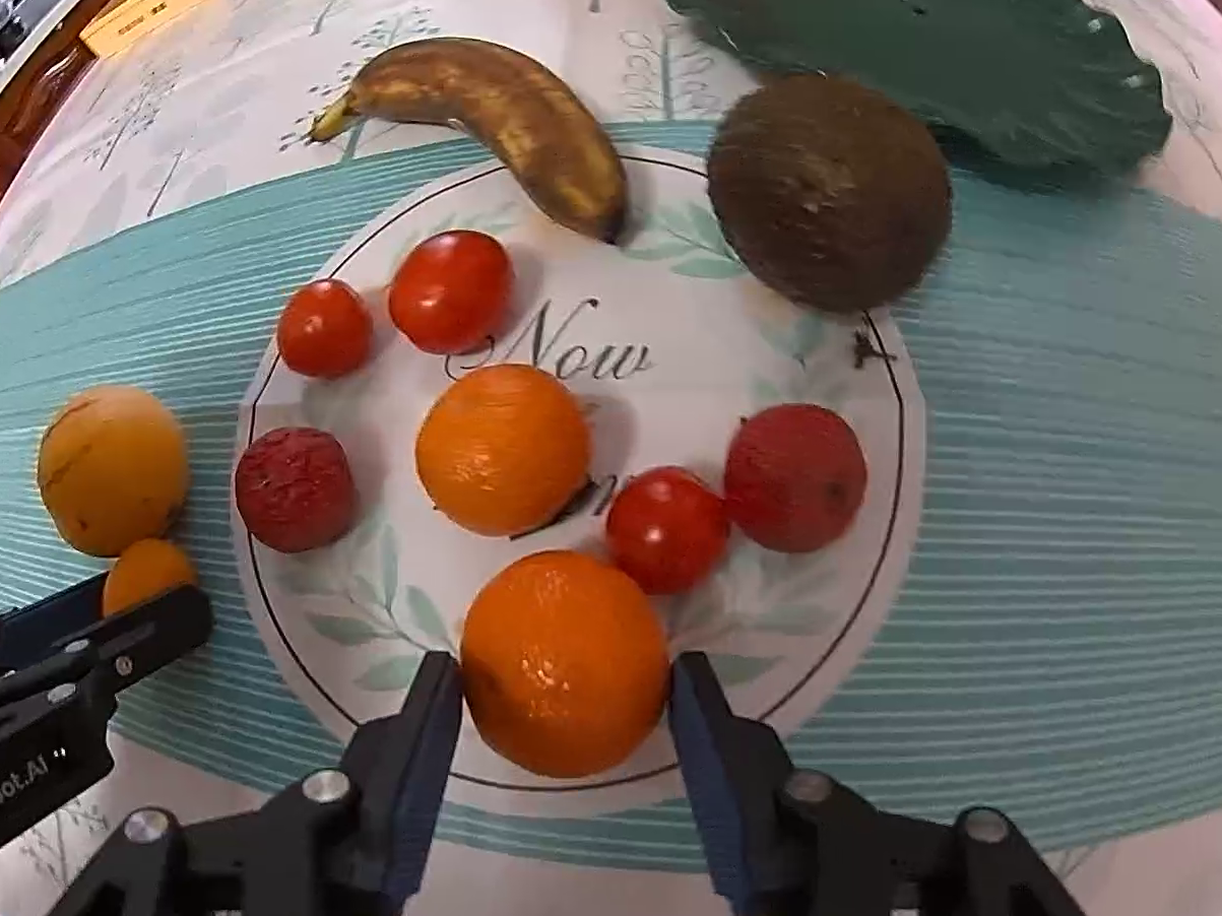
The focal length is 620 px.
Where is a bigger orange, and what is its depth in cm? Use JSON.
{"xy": [566, 663], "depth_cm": 10.5}
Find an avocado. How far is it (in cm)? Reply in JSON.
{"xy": [830, 194], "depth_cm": 11.3}
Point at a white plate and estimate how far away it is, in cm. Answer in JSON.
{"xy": [765, 375], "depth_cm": 15.6}
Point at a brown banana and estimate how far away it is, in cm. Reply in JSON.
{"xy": [505, 118], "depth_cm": 16.3}
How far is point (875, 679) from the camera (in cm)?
13.2
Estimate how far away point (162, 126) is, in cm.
27.3
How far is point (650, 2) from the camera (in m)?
0.211
